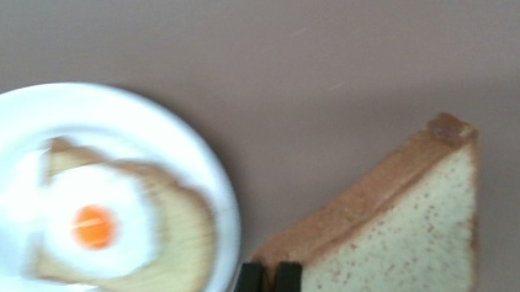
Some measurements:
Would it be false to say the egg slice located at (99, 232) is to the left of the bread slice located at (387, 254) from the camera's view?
no

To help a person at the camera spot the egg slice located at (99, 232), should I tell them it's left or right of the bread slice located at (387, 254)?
left

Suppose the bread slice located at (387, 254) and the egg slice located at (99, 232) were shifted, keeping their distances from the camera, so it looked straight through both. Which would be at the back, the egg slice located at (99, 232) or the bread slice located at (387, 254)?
the egg slice

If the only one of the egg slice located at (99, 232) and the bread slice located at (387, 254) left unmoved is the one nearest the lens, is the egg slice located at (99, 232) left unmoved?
no

